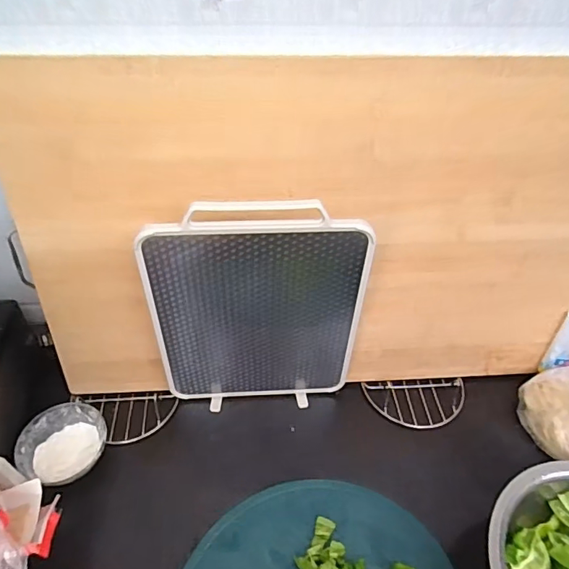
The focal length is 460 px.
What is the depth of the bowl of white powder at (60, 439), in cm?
68.6
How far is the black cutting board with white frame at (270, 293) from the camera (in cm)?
65.2
